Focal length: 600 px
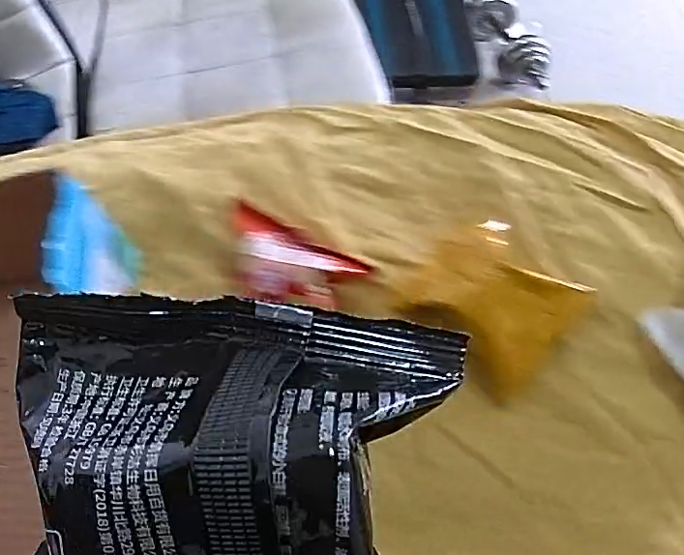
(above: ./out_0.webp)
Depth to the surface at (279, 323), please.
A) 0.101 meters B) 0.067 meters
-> A) 0.101 meters
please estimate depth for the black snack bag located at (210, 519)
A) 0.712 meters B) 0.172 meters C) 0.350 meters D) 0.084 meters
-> D) 0.084 meters
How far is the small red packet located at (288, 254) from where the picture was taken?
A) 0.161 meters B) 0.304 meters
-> B) 0.304 meters
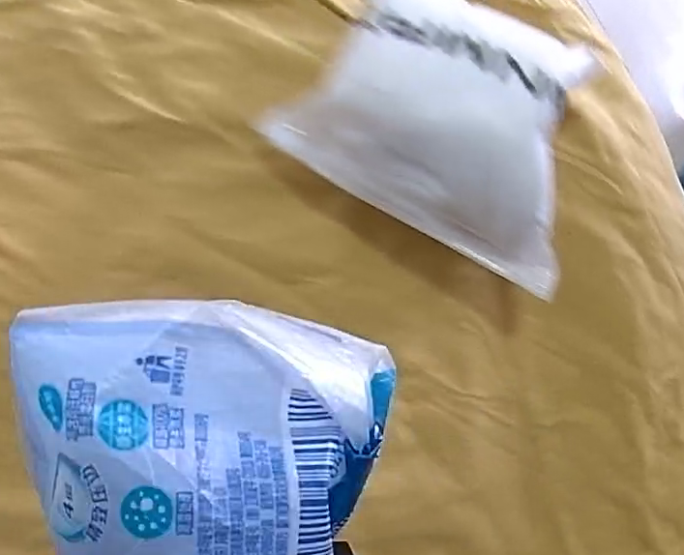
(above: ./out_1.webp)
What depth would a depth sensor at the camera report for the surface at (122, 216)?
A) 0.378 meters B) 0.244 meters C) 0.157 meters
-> B) 0.244 meters
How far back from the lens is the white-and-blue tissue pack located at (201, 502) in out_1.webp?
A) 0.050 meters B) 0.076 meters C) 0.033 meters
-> B) 0.076 meters
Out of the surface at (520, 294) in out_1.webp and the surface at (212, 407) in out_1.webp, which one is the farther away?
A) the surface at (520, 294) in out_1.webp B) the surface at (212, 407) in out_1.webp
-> A) the surface at (520, 294) in out_1.webp
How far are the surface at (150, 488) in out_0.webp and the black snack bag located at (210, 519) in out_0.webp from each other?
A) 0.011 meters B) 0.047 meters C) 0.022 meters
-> A) 0.011 meters
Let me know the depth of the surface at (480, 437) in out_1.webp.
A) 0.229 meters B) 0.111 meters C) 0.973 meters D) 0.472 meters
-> A) 0.229 meters
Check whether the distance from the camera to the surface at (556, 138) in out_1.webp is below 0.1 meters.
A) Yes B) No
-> B) No
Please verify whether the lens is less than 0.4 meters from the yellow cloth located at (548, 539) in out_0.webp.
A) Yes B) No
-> A) Yes
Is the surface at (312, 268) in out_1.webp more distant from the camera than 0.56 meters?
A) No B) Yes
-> A) No
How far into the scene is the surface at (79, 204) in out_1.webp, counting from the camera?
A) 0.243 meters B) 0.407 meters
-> A) 0.243 meters
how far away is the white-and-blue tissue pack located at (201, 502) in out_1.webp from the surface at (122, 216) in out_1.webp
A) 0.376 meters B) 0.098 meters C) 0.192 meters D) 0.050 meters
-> C) 0.192 meters
